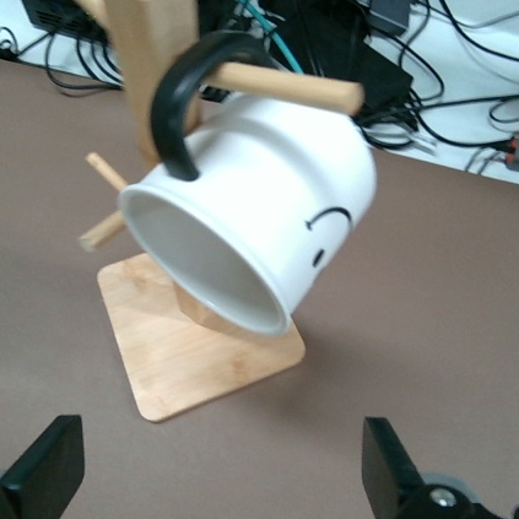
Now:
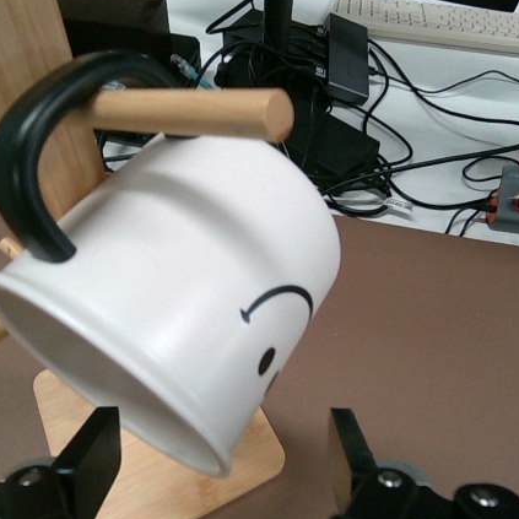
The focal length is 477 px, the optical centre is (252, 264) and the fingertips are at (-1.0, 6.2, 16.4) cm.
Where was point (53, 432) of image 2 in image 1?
[115, 316]
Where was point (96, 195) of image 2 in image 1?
[206, 133]
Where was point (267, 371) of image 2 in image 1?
[318, 265]
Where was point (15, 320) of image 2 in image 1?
[138, 219]
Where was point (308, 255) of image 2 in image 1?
[353, 187]
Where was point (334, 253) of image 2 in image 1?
[371, 187]
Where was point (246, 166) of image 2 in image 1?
[316, 122]
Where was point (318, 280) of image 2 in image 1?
[357, 205]
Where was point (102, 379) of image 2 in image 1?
[193, 266]
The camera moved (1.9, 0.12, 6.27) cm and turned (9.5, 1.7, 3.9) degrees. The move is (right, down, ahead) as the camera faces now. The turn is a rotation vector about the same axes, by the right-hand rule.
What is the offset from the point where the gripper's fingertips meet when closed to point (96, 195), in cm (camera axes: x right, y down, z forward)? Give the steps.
Match in image 1: (206, 133)
Lens distortion: small
With the camera's turn undone = (206, 133) rotated by (-9.5, -1.7, -3.9) degrees = (187, 218)
Disparity in x = 187 − 96 = 91 px
Pixels from centre = 187 − 252 = -65 px
Depth = (focal length × move right − pixels from centre × move ahead) ÷ disparity = (477 × 1.9 − (-65) × 6.27) ÷ 91 = (906.3 − (-407.55)) ÷ 91 = 1313.85 ÷ 91 = 14.4 cm
Right of the camera = (x − centre x) × depth ÷ focal length = (96 − 252) × 14.4 ÷ 477 = -4.7 cm
Down from the camera = (y − centre y) × depth ÷ focal length = (195 − 264) × 14.4 ÷ 477 = -2.1 cm
Offset = (right, down, depth) − fingertips = (-4.7, -2.1, 14.4) − (-1.0, 6.2, 16.4) = (-3.7, -8.3, -2.0) cm
Would closing now pinch that exact spot? no
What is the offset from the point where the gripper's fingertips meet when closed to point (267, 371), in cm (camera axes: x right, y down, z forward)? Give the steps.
Match in image 1: (318, 265)
Lens distortion: small
With the camera's turn undone = (318, 265) rotated by (-9.5, -1.7, -3.9) degrees = (307, 341)
Disparity in x = 307 − 267 = 40 px
Pixels from centre = 307 − 252 = 55 px
Depth = (focal length × move right − pixels from centre × move ahead) ÷ disparity = (477 × 1.9 − 55 × 6.27) ÷ 40 = (906.3 − 344.85) ÷ 40 = 561.45 ÷ 40 = 14.0 cm
Right of the camera = (x − centre x) × depth ÷ focal length = (267 − 252) × 14.0 ÷ 477 = 0.4 cm
Down from the camera = (y − centre y) × depth ÷ focal length = (371 − 264) × 14.0 ÷ 477 = 3.1 cm
Offset = (right, down, depth) − fingertips = (0.4, 3.1, 14.0) − (-1.0, 6.2, 16.4) = (1.4, -3.1, -2.4) cm
Would closing now pinch that exact spot? no
